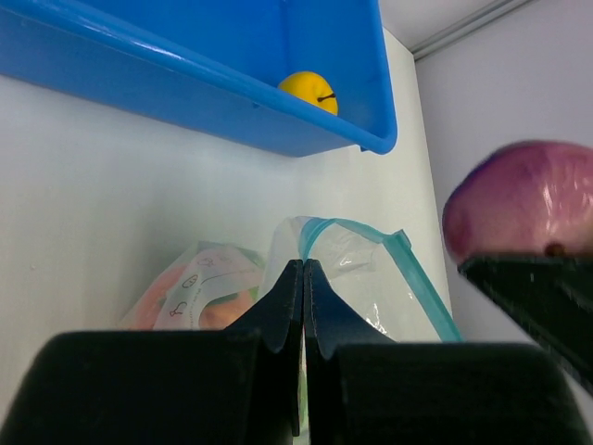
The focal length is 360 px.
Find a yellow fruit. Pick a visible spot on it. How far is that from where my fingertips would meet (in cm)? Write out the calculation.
Where the fingertips would meet: at (303, 269), depth ≈ 14.9 cm
Yellow fruit: at (308, 85), depth ≈ 39.1 cm
Forward = object depth − fingertip depth = 39.1 − 14.9 = 24.2 cm
Right of the fingertips ≈ 0.7 cm
Down from the fingertips ≈ -16.8 cm
Total distance = √(forward² + right² + down²) = √(24.2² + 0.7² + (-16.8)²) = 29.5 cm
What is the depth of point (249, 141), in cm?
39.2
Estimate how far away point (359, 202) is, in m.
0.554
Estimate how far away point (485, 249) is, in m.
0.162
